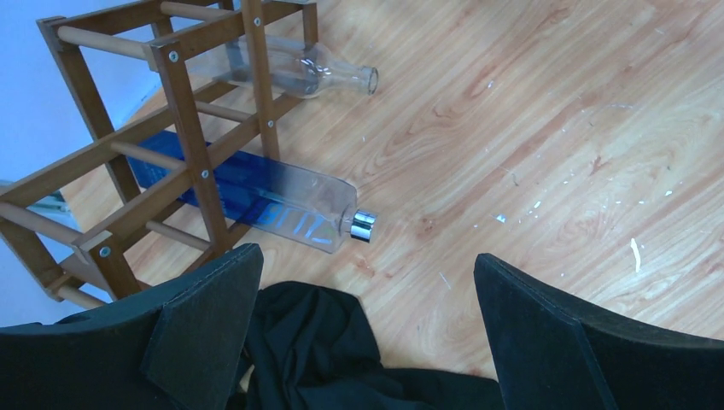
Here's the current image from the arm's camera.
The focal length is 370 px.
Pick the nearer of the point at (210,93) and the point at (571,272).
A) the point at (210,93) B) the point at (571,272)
B
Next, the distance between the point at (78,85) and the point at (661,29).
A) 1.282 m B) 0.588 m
B
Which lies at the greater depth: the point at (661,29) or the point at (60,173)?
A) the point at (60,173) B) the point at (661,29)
B
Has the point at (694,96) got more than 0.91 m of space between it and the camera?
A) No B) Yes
A
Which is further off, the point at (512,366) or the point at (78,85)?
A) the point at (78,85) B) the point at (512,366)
A
